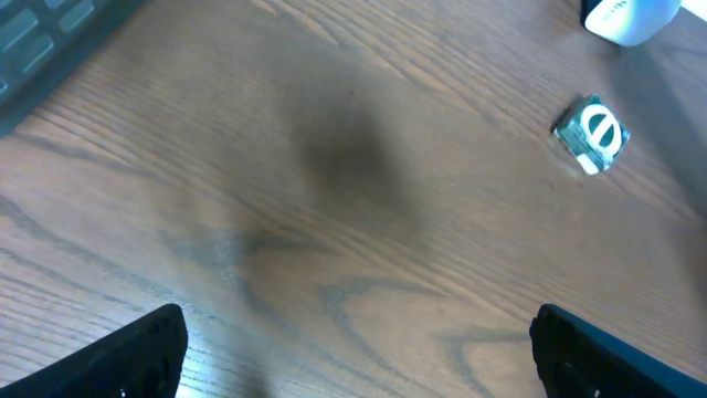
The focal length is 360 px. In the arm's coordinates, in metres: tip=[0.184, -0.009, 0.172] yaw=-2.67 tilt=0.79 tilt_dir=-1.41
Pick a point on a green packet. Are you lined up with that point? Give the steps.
Green packet: pixel (590, 132)
Going straight down, the gripper lands at: (281, 311)
Error right in the image ≈ 0.302 m
Error up in the image ≈ 0.178 m
Image right, in the arm's axes = (cos(yaw), sin(yaw)) = (cos(-2.67), sin(-2.67)) = (-0.891, -0.454)
Image up, in the arm's axes = (-sin(yaw), cos(yaw)) = (0.454, -0.891)
Move = error right × image right + error up × image up = 0.302 × (-0.891, -0.454) + 0.178 × (0.454, -0.891) = (-0.188, -0.296) m
Target = tip + move = (0.184, -0.009) + (-0.188, -0.296) = (-0.004, -0.305) m
Length of the move = √((-0.188)² + (-0.296)²) = 0.351 m
Lined up (within 0.02 m)? 0.351 ≥ 0.02, so no
